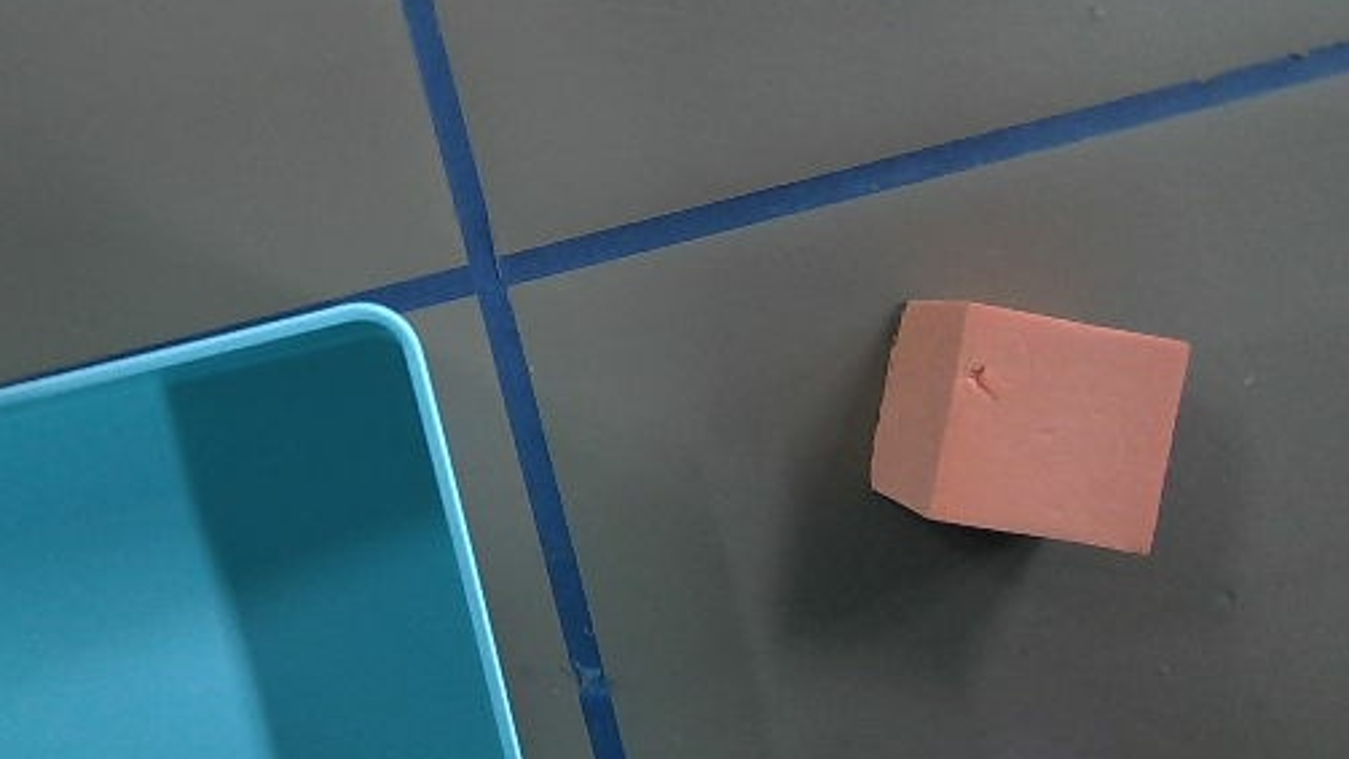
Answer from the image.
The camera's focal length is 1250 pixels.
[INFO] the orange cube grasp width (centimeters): 8
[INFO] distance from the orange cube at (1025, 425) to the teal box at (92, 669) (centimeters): 29
